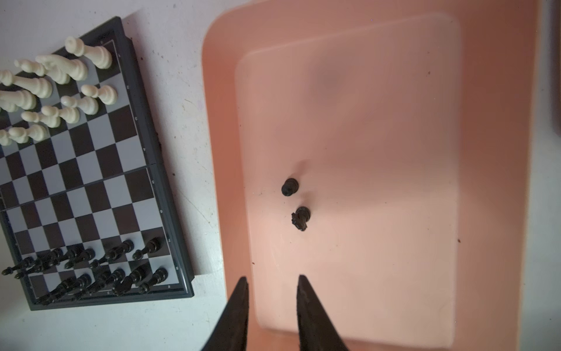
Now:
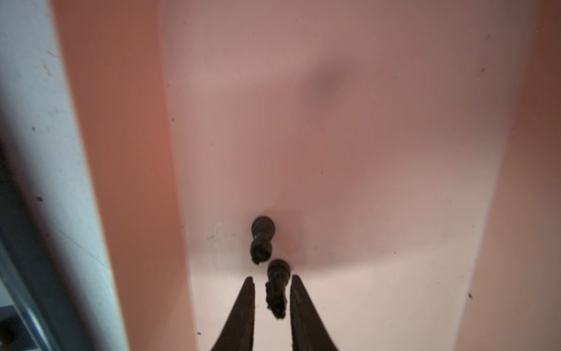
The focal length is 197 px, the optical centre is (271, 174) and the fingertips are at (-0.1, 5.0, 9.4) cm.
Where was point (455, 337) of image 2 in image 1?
[455, 279]
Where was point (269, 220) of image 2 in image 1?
[294, 179]
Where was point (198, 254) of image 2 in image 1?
[253, 205]
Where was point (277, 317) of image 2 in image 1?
[298, 228]
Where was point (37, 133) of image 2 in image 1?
[176, 139]
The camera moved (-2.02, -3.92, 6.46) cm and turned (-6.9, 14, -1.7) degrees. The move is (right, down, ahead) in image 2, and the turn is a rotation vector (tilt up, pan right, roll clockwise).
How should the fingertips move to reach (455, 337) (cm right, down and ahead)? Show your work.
Same point in image 1: (455, 279)
Lens distortion: small
With the camera's turn undone = (455, 279) rotated by (6.9, -14, 1.7) degrees = (372, 240)
Parallax in y = 240 - 337 = -97 px
Pixels from centre = 240 - 174 = 66 px
Depth = (focal length · move down - pixels from centre · move ahead) / parallax = (197 · (-3.92) - 66 · 6.46) / (-97) = (-772.24 - 426.36) / (-97) = -1198.6 / (-97) = 12.4 cm
Right of the camera ≈ 11.7 cm
Down from the camera ≈ 9.6 cm
Offset = (right, down, depth) - fingertips = (11.7, 9.6, 12.4) - (-0.1, 5.0, 9.4) = (11.8, 4.6, 3.0) cm
Would the fingertips close on that exact spot? no
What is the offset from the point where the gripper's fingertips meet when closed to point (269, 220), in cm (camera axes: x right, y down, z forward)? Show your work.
Same point in image 1: (294, 179)
Lens distortion: small
With the camera's turn undone = (294, 179) rotated by (6.9, -14, 1.7) degrees = (246, 155)
Parallax in y = 155 - 220 = -65 px
Pixels from centre = 155 - 174 = -19 px
Depth = (focal length · move down - pixels from centre · move ahead) / parallax = (197 · (-3.92) - (-19) · 6.46) / (-65) = (-772.24 - (-122.74)) / (-65) = -649.5 / (-65) = 10.0 cm
Right of the camera ≈ -0.1 cm
Down from the camera ≈ 2.1 cm
Offset = (right, down, depth) - fingertips = (-0.1, 2.1, 10.0) - (-0.1, 5.0, 9.4) = (0.0, -2.9, 0.6) cm
Would the fingertips close on that exact spot? no
